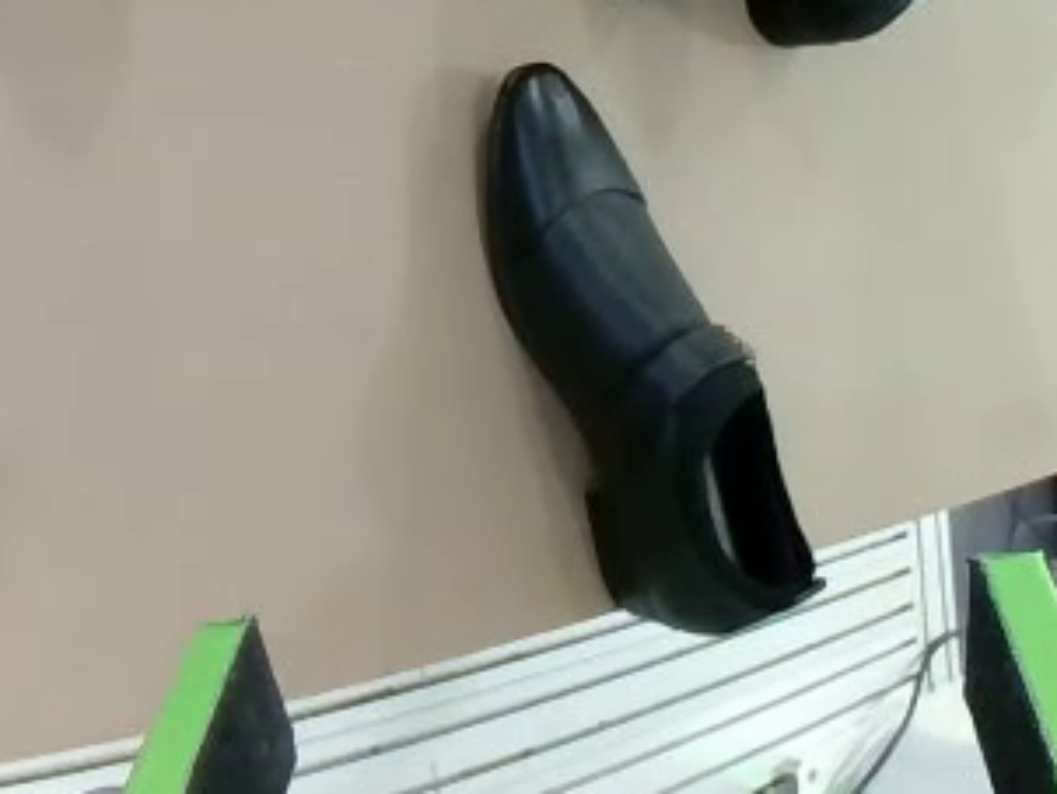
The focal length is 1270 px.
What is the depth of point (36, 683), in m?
0.409
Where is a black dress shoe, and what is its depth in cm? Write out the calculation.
Position in the image: (705, 554)
Edge pixels: (526, 66), (737, 623)
Apparent size = √((737 - 526)² + (623 - 66)²) = 596 px
Real size ≈ 26.4 cm
Distance = focal length · real size / apparent size = 1270 · 26.4 / 596 = 56.3 cm
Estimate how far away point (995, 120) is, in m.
0.896
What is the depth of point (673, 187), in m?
0.658
